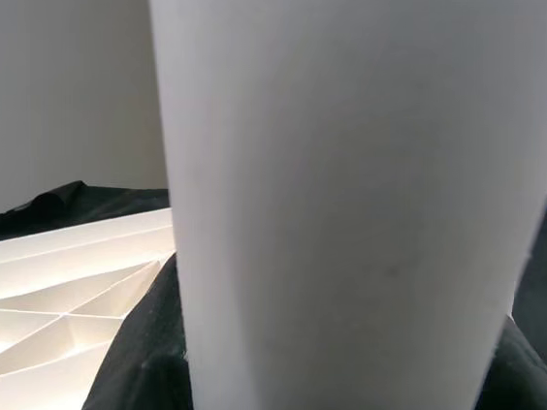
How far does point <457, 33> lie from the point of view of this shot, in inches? 1.7
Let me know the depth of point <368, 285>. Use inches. 2.1
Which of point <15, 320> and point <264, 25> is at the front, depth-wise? point <264, 25>
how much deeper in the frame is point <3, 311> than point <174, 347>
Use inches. 8.4
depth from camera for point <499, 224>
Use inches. 2.1
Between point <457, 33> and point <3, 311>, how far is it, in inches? 13.0
